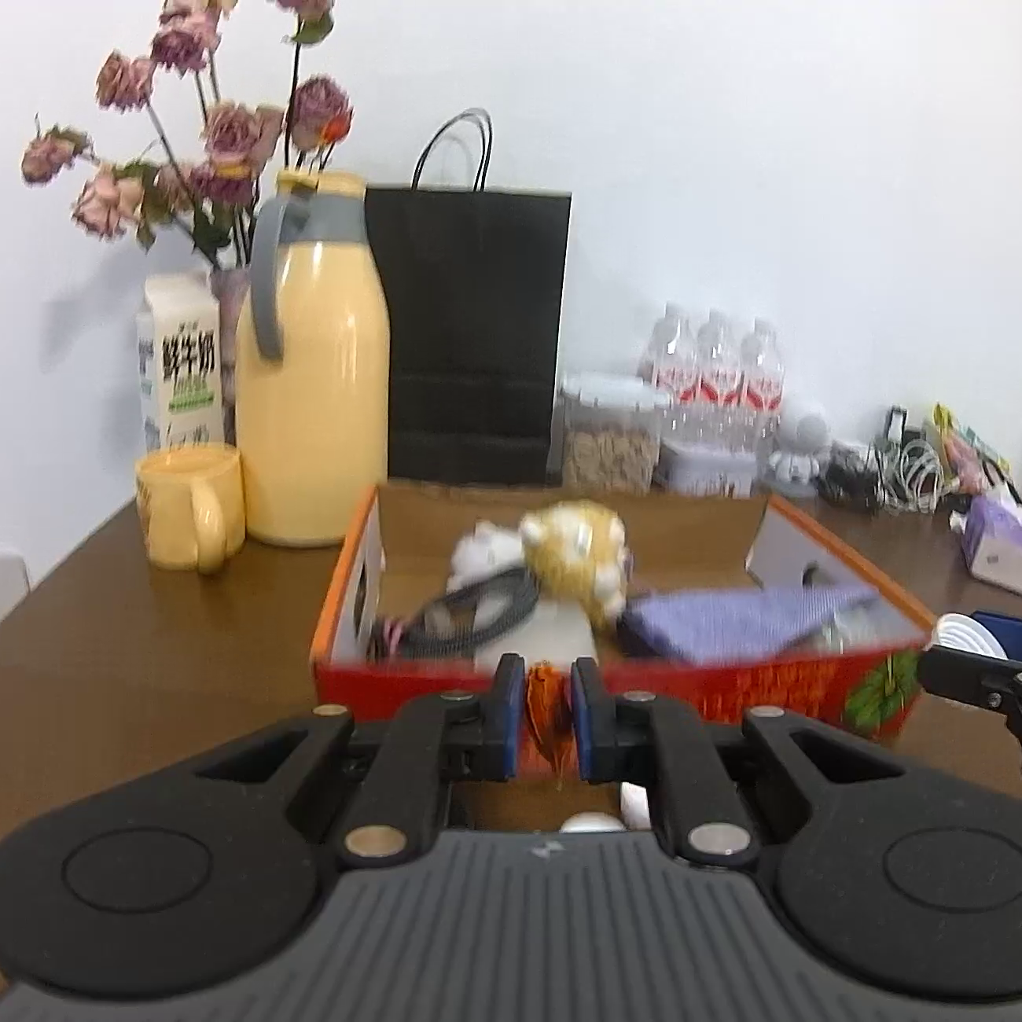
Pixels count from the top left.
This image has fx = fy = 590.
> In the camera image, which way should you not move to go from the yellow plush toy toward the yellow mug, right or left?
right
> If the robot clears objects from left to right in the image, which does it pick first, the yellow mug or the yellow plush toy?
the yellow mug
